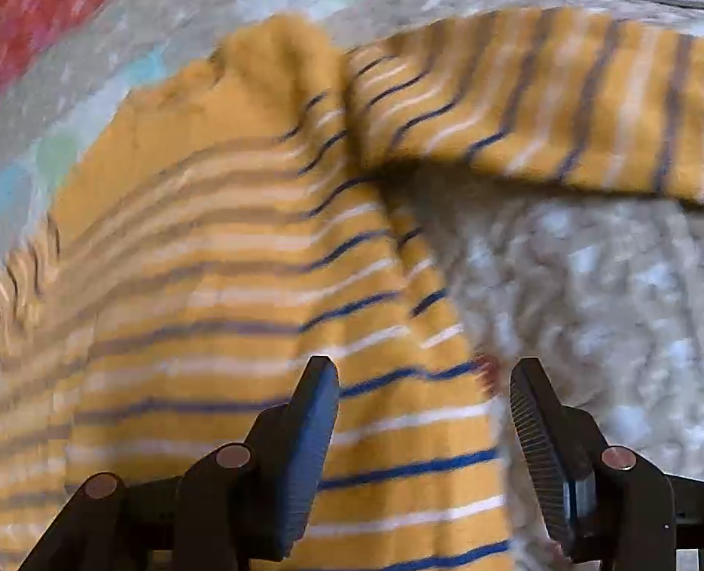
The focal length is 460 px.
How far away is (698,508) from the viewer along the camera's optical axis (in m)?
0.057

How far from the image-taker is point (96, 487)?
0.237 feet

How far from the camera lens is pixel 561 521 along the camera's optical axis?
0.223 ft

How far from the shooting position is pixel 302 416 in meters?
0.095

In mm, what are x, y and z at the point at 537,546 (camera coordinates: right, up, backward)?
(57, -88, -126)

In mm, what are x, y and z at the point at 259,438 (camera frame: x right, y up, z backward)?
(-19, -31, -89)

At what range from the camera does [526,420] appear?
0.319ft

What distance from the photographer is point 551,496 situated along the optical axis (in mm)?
75

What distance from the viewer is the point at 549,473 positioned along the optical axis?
3.07 inches

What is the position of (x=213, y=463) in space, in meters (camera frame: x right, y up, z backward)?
(-0.027, -0.033, -0.080)

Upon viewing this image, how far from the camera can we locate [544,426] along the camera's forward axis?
0.085m

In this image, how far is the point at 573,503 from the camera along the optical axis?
0.218 feet
